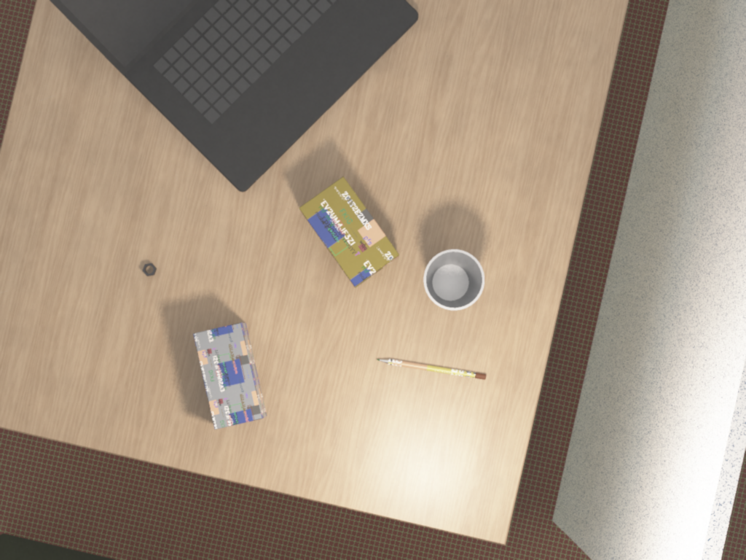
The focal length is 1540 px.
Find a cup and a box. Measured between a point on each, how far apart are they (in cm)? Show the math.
Cup: at (454, 279), depth ≈ 204.4 cm
Box: at (349, 232), depth ≈ 198.5 cm
Difference in the image plane ≈ 15.2 cm
Depth difference = 204.4 − 198.5 = 5.9 cm
Total distance = √(difference in the image plane² + depth difference²) = √(15.2² + 5.9²) = 16.3 cm
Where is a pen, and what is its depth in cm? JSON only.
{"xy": [434, 368], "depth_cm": 203.6}
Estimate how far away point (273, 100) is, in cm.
204.6
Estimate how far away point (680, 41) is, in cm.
248.8
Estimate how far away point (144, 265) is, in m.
2.04
